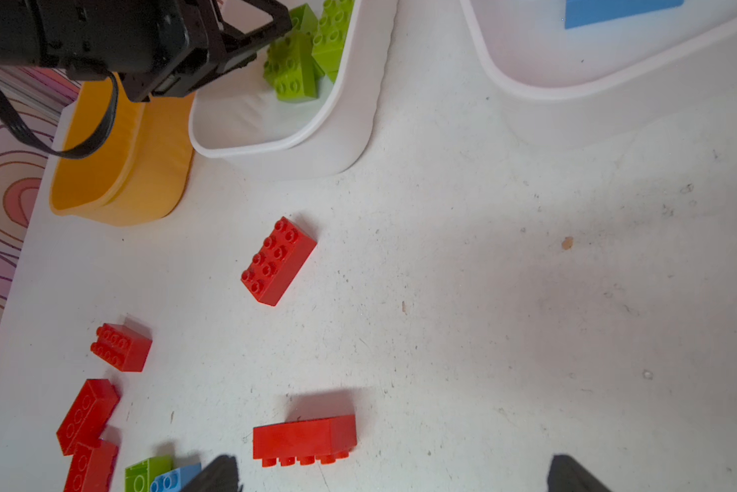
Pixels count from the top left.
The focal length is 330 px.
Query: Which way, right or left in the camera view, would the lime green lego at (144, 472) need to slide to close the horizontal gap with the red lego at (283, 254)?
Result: Right.
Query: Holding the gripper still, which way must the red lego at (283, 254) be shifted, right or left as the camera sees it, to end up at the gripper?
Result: Right.
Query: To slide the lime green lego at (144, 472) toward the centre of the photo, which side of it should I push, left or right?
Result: Left.
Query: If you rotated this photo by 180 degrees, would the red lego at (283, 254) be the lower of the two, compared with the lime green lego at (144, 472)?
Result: Yes.
